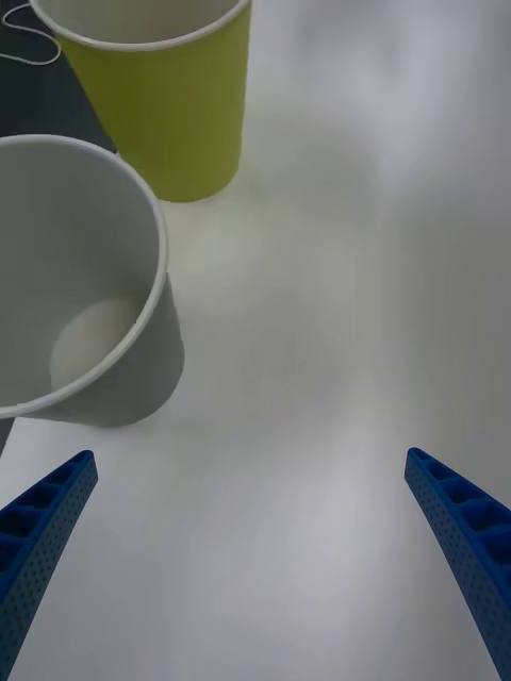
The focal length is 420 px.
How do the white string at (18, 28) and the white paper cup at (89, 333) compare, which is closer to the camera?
white paper cup
